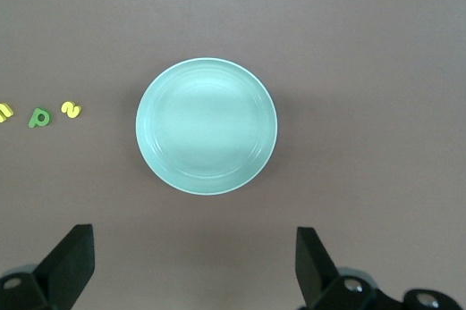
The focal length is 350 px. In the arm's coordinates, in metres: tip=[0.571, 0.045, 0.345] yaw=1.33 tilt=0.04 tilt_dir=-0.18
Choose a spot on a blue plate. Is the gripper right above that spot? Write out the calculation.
Blue plate: at (206, 121)
Spot straight below the gripper: (210, 113)
Gap right in the picture ≈ -0.008 m
Gap up in the picture ≈ -0.011 m
Picture right, in the arm's axes = (cos(yaw), sin(yaw)) = (cos(1.33), sin(1.33)) = (0.238, 0.971)
Picture up, in the arm's axes = (-sin(yaw), cos(yaw)) = (-0.971, 0.238)
Move = gap right × picture right + gap up × picture up = -0.008 × (0.238, 0.971) + (-0.011) × (-0.971, 0.238) = (0.009, -0.010) m
Target = tip + move = (0.571, 0.045) + (0.009, -0.010) = (0.580, 0.035) m
Length of the move = √(0.009² + (-0.010)²) = 0.013 m
Lined up (within 0.02 m)? 0.013 < 0.02, so yes
